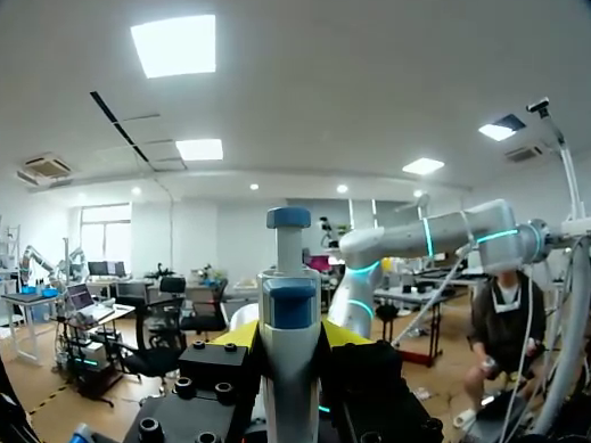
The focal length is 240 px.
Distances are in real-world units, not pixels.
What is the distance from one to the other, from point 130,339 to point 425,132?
4.98 metres

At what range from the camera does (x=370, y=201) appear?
6.30 m

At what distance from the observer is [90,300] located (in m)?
1.52

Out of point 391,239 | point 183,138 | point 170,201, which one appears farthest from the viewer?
point 170,201

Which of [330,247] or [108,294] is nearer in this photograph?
[330,247]

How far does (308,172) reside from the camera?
4175 mm

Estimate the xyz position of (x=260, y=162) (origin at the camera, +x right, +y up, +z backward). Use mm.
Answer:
(-551, 936, -3715)

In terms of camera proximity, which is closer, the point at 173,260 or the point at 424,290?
the point at 424,290

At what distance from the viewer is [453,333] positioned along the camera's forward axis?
2514mm

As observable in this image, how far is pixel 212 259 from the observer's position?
4.90 m

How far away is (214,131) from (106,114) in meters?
1.29

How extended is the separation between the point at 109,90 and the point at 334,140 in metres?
2.71

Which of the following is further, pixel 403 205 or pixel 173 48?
pixel 403 205

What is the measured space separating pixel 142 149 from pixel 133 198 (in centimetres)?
233.1

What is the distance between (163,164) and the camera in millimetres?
3236

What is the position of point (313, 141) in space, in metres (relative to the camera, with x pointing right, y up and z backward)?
(0.249, 1.074, -3.135)

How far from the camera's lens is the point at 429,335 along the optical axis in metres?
2.67

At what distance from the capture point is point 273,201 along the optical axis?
5.53 meters

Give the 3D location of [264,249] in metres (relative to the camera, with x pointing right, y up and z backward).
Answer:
(-0.674, -0.627, -5.278)

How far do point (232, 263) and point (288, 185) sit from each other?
204.0cm

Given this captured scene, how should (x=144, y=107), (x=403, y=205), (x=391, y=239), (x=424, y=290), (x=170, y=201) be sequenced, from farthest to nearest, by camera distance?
(x=403, y=205), (x=170, y=201), (x=424, y=290), (x=144, y=107), (x=391, y=239)

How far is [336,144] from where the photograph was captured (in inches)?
126.27

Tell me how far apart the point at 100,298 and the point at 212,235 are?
3284 millimetres
